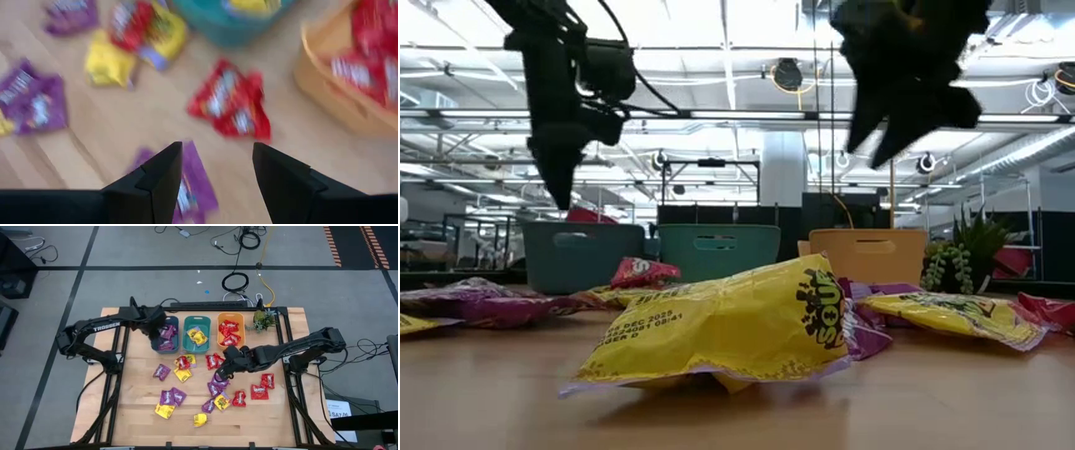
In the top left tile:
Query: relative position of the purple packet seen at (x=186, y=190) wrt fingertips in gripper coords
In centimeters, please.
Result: left: 2.4; down: 10.2; forward: 8.3
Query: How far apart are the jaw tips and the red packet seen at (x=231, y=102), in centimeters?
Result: 12.2
